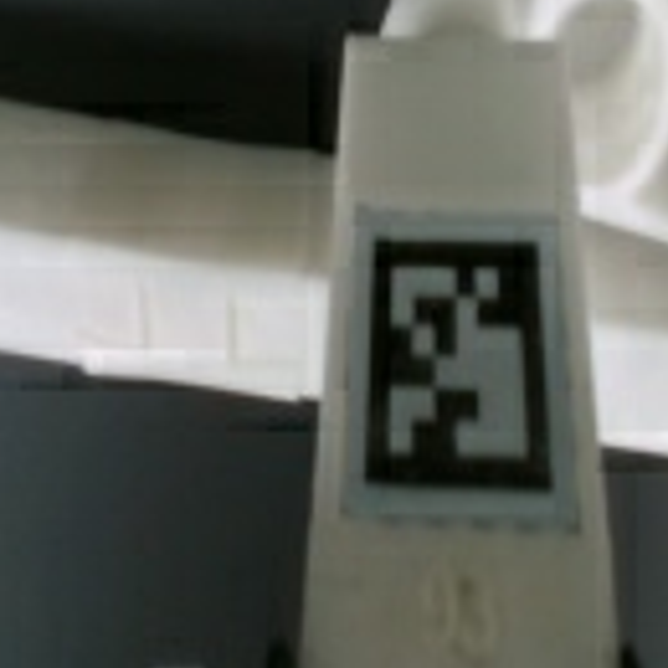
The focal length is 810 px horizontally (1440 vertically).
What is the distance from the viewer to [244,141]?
20.3cm

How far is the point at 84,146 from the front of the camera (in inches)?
7.82

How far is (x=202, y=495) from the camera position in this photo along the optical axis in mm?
249

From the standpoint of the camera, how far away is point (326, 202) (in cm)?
19.3

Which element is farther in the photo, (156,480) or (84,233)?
(156,480)

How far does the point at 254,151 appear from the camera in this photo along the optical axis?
0.20 metres

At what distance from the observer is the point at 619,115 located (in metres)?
0.17

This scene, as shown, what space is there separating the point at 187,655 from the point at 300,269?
0.12 meters

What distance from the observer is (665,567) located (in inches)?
9.49

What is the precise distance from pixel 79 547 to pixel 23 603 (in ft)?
0.09

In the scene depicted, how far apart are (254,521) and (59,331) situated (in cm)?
7.8

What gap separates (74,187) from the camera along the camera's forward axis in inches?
7.53

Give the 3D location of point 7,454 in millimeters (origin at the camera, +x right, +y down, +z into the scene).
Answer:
(-97, 20, 251)

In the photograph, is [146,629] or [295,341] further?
[146,629]

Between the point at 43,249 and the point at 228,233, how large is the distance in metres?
0.04

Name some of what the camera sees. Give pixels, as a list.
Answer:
- leg (459,300)

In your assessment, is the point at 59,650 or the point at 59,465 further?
the point at 59,650

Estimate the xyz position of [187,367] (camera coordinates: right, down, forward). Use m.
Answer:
(-0.034, 0.004, 0.190)
